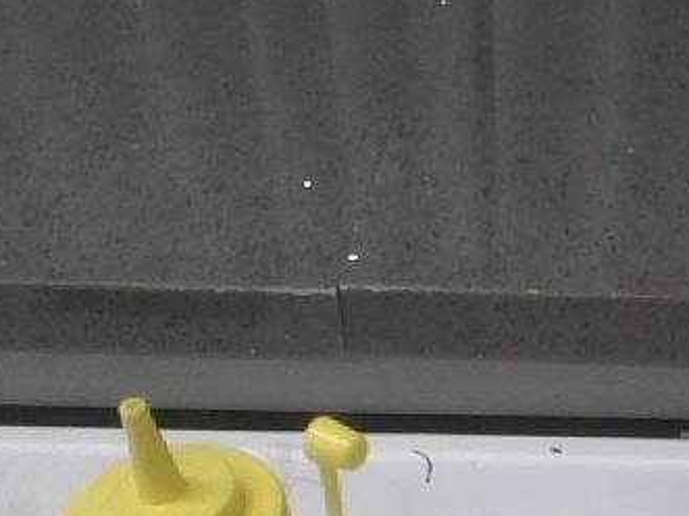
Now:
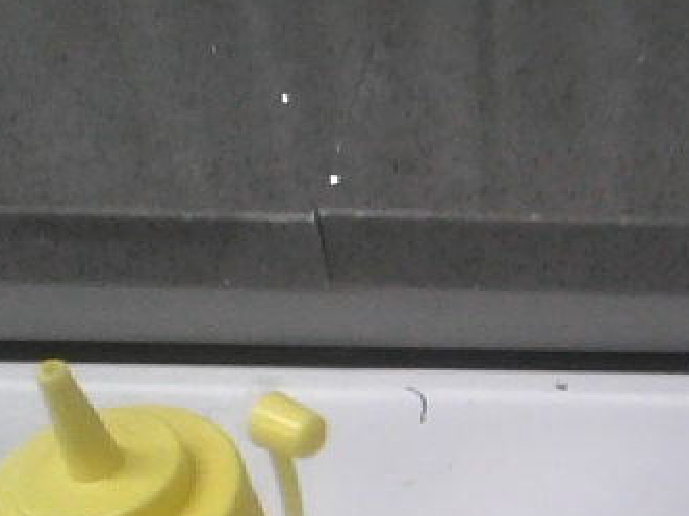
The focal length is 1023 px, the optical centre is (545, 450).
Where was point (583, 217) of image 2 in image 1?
[578, 291]
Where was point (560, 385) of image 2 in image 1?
[555, 449]
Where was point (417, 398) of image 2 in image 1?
[423, 460]
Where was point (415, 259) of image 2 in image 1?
[424, 328]
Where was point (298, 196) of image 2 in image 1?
[319, 272]
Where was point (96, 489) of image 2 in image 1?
[163, 511]
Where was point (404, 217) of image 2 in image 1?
[416, 290]
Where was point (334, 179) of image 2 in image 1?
[352, 257]
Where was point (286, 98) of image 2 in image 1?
[307, 184]
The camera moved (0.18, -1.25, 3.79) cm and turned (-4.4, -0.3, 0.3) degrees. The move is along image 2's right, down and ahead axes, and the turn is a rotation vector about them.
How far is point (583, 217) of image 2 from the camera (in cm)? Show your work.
Match in image 1: (578, 291)
Lens distortion: small
Without the rotation = (578, 291) rotated by (4.4, 0.3, -0.3) degrees = (583, 209)
Shift in y = 209 - 217 = -8 px, too small to triangulate
Estimated depth ~ 44.6 cm
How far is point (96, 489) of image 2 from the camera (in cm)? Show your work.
Match in image 1: (163, 511)
Lens distortion: small
Without the rotation = (163, 511) rotated by (4.4, 0.3, -0.3) degrees = (170, 434)
Shift in x = 170 - 96 = 74 px
Pixels from centre = 170 - 545 = -375 px
Depth = (focal length * move right - pixels from centre * move ahead) / shift = (1023 * 0.18 - (-375) * 3.79) / 74 = (184.14 - (-1421.25)) / 74 = 1605.39 / 74 = 21.7 cm
